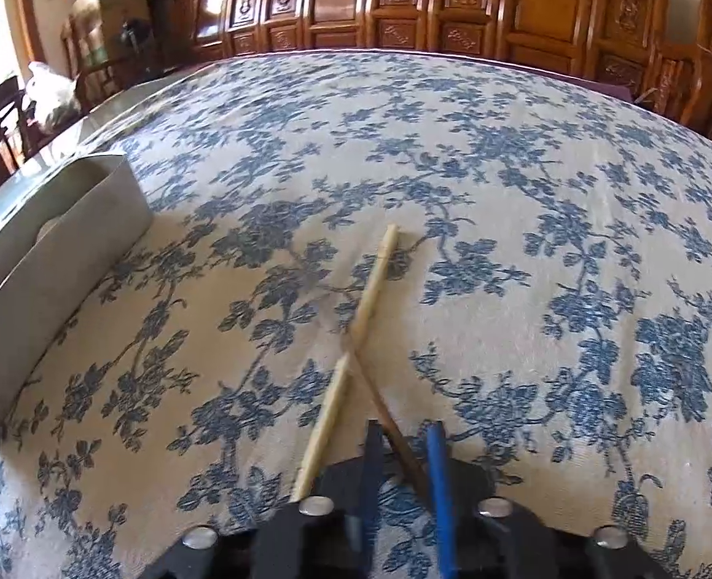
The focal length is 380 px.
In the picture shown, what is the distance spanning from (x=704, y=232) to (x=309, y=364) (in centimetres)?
28.9

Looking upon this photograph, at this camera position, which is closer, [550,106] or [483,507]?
[483,507]

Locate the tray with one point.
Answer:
[51,277]

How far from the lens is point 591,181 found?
0.231m

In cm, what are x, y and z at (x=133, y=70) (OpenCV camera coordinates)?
(-111.6, -110.1, 139.2)

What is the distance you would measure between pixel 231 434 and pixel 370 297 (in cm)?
8.3

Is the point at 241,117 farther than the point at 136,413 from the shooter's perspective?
Yes

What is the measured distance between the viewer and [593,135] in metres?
0.291

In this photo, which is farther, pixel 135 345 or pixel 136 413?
pixel 135 345

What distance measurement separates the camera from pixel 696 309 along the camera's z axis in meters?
0.145

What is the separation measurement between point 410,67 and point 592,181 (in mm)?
329

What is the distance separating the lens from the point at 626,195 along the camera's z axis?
0.219 metres

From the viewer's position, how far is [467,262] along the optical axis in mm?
181

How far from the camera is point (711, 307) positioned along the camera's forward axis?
144 millimetres

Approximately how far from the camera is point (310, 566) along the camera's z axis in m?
0.058

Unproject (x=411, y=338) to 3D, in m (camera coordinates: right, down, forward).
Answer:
(0.023, 0.020, 0.154)

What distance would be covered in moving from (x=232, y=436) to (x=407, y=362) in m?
0.075

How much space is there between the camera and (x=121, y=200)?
213 millimetres
